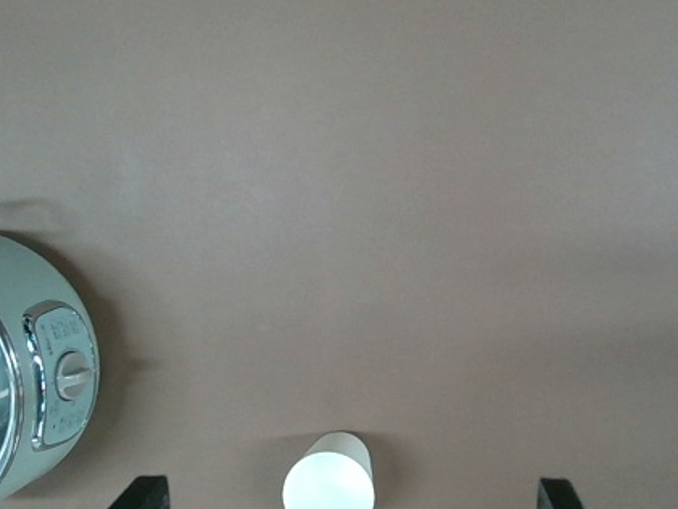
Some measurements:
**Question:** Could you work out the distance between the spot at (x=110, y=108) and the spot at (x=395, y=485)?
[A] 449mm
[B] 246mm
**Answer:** A

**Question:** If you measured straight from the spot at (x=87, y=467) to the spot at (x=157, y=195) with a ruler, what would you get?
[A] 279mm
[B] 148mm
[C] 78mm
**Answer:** A

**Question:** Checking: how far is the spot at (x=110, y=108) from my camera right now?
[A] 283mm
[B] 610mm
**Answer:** B

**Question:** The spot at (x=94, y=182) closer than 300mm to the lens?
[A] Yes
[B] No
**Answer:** B

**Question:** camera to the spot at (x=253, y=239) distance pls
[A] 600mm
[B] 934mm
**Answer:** A

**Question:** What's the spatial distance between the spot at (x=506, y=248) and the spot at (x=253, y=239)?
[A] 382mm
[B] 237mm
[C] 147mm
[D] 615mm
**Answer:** B

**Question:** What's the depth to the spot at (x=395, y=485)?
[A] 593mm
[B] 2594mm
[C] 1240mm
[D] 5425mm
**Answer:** A

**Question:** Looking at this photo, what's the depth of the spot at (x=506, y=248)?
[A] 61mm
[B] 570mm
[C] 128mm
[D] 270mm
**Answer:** B

